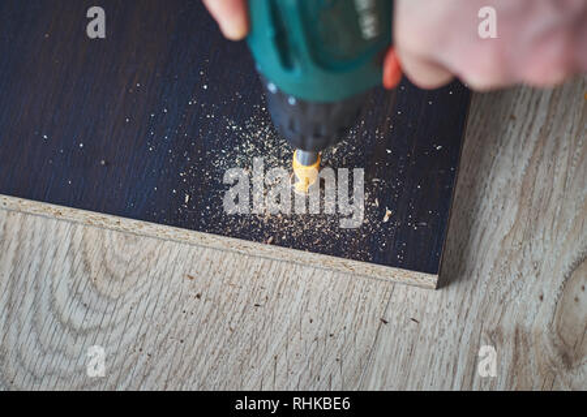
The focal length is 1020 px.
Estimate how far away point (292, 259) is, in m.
0.630
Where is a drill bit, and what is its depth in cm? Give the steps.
Location: (305, 170)
Edge pixels: (301, 193), (308, 151)
Apparent span = √((308 − 301)² + (193 − 151)²) = 43 px
Real span ≈ 2.5 cm
Depth = focal length × real span ÷ apparent span = 1020 × 2.5 ÷ 43 = 59.3 cm
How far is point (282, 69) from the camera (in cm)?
45.2
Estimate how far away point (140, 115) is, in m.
0.626
